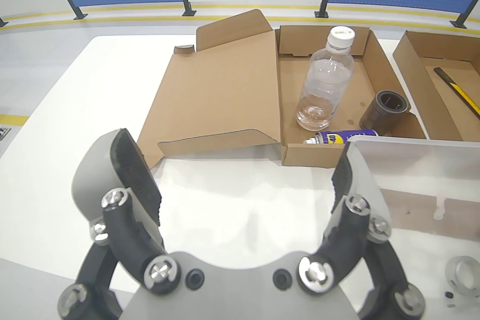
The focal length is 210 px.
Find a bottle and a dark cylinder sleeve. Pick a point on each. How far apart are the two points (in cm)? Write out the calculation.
Bottle: at (330, 70), depth ≈ 28.2 cm
Dark cylinder sleeve: at (389, 105), depth ≈ 35.0 cm
Gap in the image plane ≈ 13.8 cm
Depth gap = 35.0 - 28.2 = 6.8 cm
Straight-line distance = √(gap in the image plane² + depth gap²) = √(13.8² + 6.8²) = 15.4 cm
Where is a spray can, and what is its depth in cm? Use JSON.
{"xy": [324, 136], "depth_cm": 33.4}
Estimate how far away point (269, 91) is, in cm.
37.2
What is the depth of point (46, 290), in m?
0.28
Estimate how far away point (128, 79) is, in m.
0.51
